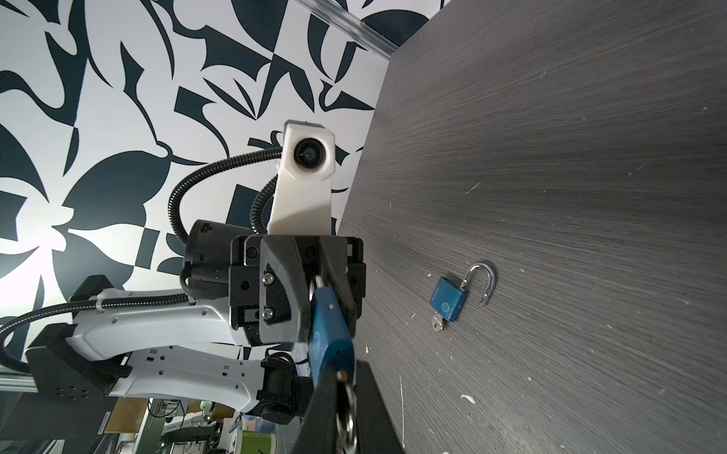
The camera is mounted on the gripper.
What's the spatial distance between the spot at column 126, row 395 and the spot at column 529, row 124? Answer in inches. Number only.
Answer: 22.8
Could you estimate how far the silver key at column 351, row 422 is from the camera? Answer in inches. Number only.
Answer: 2.9
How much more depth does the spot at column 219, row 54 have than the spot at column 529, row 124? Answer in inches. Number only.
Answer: 13.9
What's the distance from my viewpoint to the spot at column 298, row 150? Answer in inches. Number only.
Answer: 6.7
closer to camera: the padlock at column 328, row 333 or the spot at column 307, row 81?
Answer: padlock at column 328, row 333
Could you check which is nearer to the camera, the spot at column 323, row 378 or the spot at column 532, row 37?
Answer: spot at column 323, row 378
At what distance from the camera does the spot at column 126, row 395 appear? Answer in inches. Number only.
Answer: 13.3
